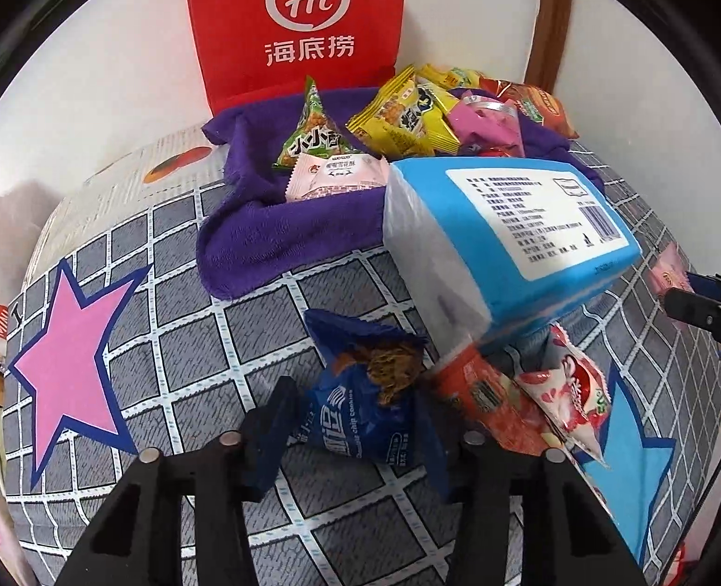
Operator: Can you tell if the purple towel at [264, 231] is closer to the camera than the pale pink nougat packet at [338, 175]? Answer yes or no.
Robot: Yes.
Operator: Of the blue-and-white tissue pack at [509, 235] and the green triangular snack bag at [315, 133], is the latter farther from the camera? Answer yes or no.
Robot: Yes.
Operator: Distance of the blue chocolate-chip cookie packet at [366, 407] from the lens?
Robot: Roughly 9.8 cm.
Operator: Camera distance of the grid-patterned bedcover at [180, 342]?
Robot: Its depth is about 12.6 cm.
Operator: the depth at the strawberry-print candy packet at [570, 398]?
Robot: Estimated at 10.1 cm.
